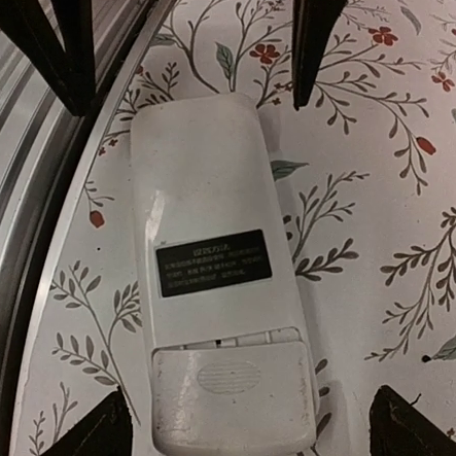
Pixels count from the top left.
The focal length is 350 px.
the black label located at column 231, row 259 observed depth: 116 mm.
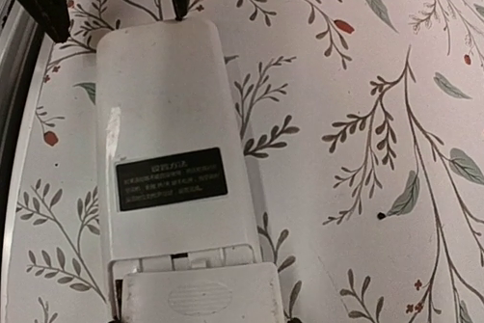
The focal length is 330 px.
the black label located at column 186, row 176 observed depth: 111 mm.
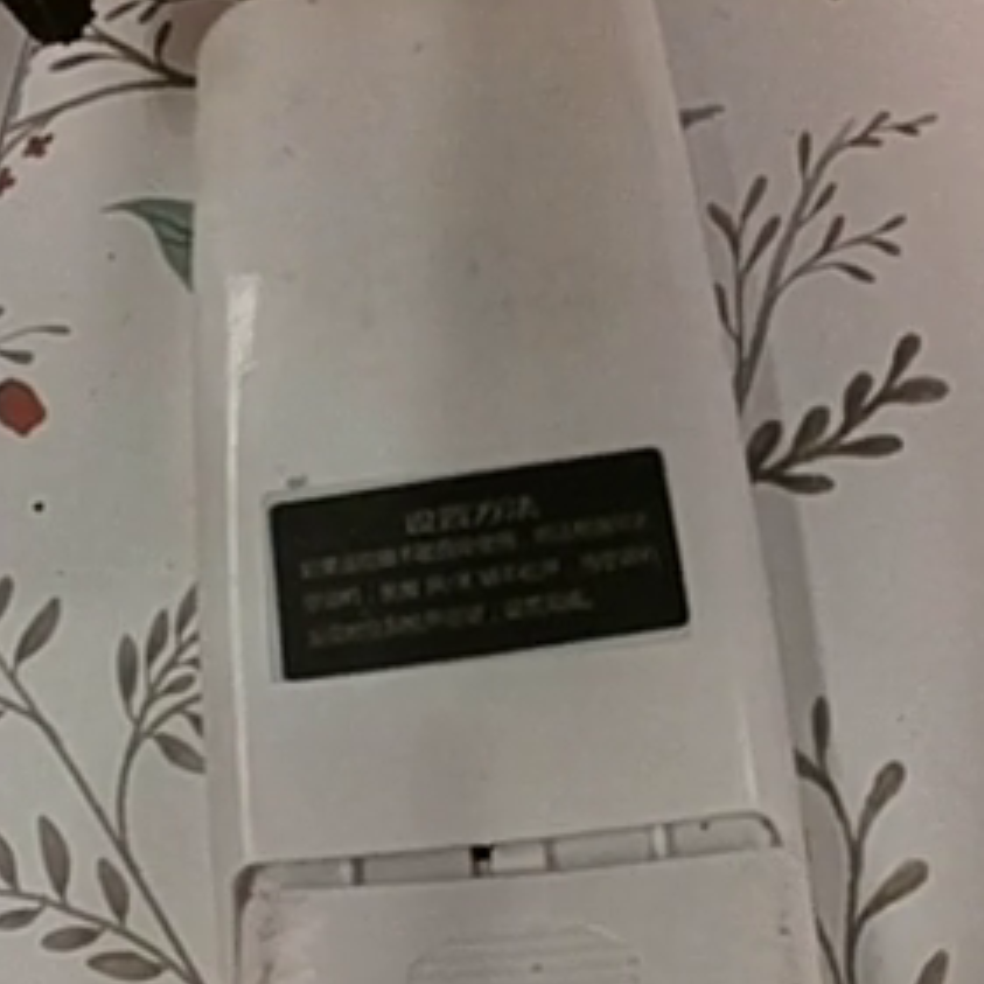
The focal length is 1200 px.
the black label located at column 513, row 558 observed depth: 107 mm.
